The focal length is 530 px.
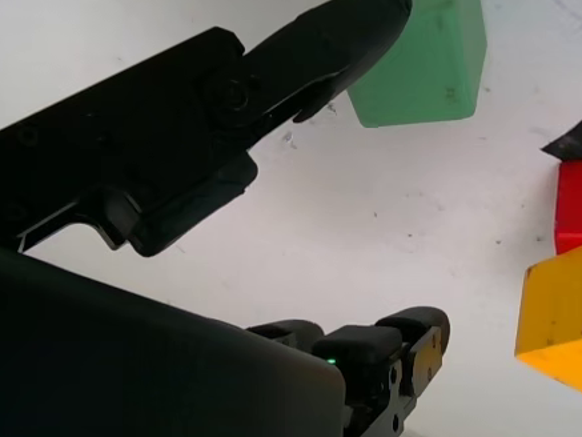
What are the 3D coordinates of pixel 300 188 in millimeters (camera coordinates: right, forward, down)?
(6, 359, -20)

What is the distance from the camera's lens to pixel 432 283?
0.403m

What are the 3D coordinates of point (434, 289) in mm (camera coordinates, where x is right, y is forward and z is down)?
(114, 410, 57)

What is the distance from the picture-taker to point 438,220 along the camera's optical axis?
13.18 inches

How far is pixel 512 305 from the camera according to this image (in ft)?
1.279

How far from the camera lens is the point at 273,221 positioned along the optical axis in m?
0.408

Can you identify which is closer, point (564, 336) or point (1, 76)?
point (564, 336)

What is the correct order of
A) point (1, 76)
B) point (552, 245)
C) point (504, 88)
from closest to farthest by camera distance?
point (504, 88) → point (552, 245) → point (1, 76)

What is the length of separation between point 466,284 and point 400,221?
0.275 feet

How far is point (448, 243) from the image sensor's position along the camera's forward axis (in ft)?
1.157

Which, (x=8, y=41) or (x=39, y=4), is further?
(x=8, y=41)

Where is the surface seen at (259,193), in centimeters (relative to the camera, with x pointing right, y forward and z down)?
(-2.3, 38.2, -1.7)

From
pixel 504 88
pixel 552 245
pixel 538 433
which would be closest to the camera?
pixel 504 88

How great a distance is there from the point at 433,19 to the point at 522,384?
0.448 meters

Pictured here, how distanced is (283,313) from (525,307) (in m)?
0.336

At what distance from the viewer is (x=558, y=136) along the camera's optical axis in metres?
0.249

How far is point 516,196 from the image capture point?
0.961 feet

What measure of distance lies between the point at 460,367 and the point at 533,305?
30.2 centimetres

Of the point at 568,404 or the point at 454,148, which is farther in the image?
the point at 568,404

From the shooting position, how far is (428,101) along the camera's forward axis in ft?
0.645

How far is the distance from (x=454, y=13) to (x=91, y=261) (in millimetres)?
553

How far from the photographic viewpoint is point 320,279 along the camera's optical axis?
18.15 inches

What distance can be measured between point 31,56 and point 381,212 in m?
0.248
